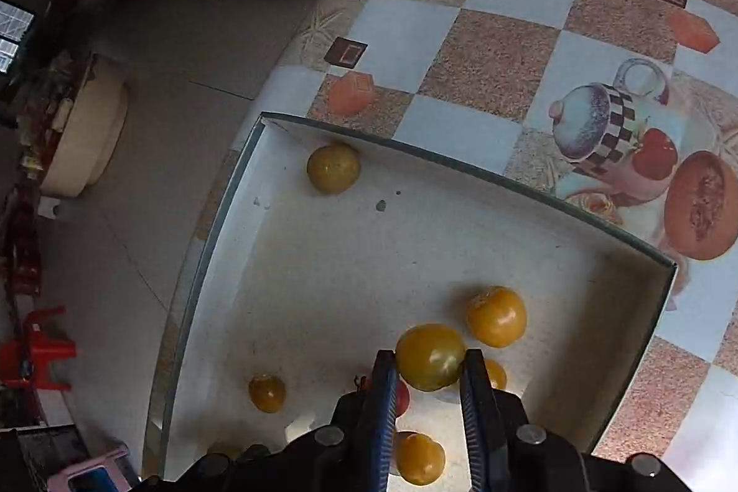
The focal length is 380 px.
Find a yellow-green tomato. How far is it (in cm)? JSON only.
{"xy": [430, 354], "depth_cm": 10.8}
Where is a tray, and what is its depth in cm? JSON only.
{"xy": [412, 153], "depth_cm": 15.5}
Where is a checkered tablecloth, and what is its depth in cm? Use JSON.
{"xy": [499, 54], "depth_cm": 18.0}
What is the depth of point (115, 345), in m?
1.215
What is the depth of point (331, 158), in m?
0.175
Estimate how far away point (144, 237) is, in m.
1.169
